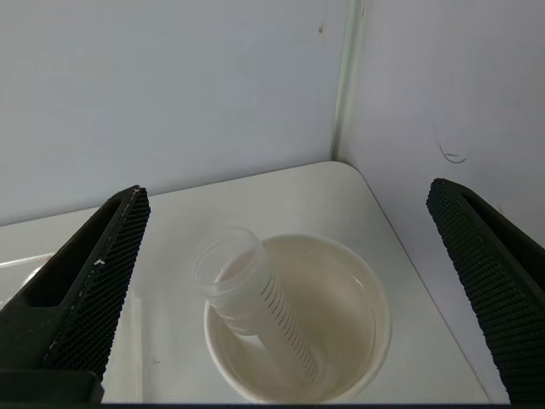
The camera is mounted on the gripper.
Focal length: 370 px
camera to the empty test tube located at (257, 298) distance pls
Answer in cm. Just the number.
16.7

camera to point (147, 364) distance pls
Answer in cm. Just the number.
23.0

camera to point (519, 168) distance pls
Answer in cm. Just the number.
15.8

camera to point (495, 58) distance pls
Answer in cm. Just the number.
15.8

camera to point (201, 176) distance pls
Answer in cm. Just the number.
33.0

camera to point (540, 51) distance pls
Answer in cm. Just the number.
13.8

